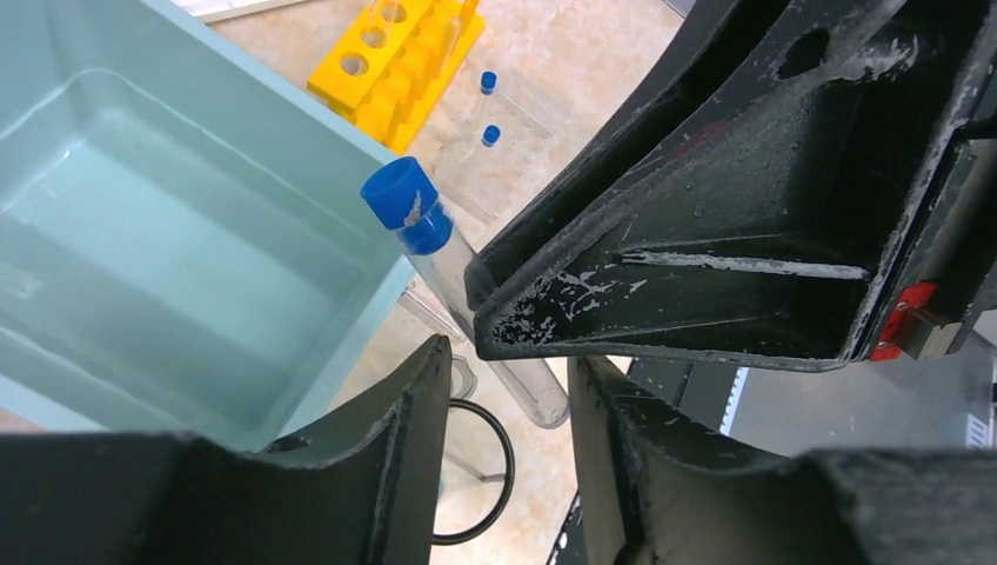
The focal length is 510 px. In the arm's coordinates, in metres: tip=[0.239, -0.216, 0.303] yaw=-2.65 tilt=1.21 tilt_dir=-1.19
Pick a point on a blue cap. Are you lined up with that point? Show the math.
Blue cap: pixel (427, 230)
Going straight down, the gripper lands at: (506, 348)
Gap right in the image ≈ -0.030 m
Gap up in the image ≈ 0.016 m
Image right, in the arm's axes = (cos(yaw), sin(yaw)) = (cos(-2.65), sin(-2.65)) = (-0.882, -0.472)
Image up, in the arm's axes = (-sin(yaw), cos(yaw)) = (0.472, -0.882)
Move = gap right · image right + gap up · image up = -0.030 · (-0.882, -0.472) + 0.016 · (0.472, -0.882) = (0.034, 0.000) m
Goal = tip + move = (0.239, -0.216) + (0.034, 0.000) = (0.273, -0.216) m
Length of the move = √(0.034² + 0.000²) = 0.034 m
Lined up (within 0.02 m)? 0.034 ≥ 0.02, so no
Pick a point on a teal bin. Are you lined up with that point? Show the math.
Teal bin: pixel (206, 271)
Going straight down, the gripper lands at: (506, 348)
Gap right in the image ≈ -0.158 m
Gap up in the image ≈ 0.101 m
Image right, in the arm's axes = (cos(yaw), sin(yaw)) = (cos(-2.65), sin(-2.65)) = (-0.882, -0.472)
Image up, in the arm's axes = (-sin(yaw), cos(yaw)) = (0.472, -0.882)
Move = gap right · image right + gap up · image up = -0.158 · (-0.882, -0.472) + 0.101 · (0.472, -0.882) = (0.187, -0.015) m
Goal = tip + move = (0.239, -0.216) + (0.187, -0.015) = (0.426, -0.231) m
Length of the move = √(0.187² + (-0.015)²) = 0.188 m
Lined up (within 0.02 m)? 0.188 ≥ 0.02, so no
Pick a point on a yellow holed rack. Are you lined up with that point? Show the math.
Yellow holed rack: pixel (382, 77)
Going straight down, the gripper lands at: (506, 348)
Gap right in the image ≈ -0.042 m
Gap up in the image ≈ 0.254 m
Image right, in the arm's axes = (cos(yaw), sin(yaw)) = (cos(-2.65), sin(-2.65)) = (-0.882, -0.472)
Image up, in the arm's axes = (-sin(yaw), cos(yaw)) = (0.472, -0.882)
Move = gap right · image right + gap up · image up = -0.042 · (-0.882, -0.472) + 0.254 · (0.472, -0.882) = (0.157, -0.204) m
Goal = tip + move = (0.239, -0.216) + (0.157, -0.204) = (0.396, -0.420) m
Length of the move = √(0.157² + (-0.204)²) = 0.257 m
Lined up (within 0.02 m)? 0.257 ≥ 0.02, so no
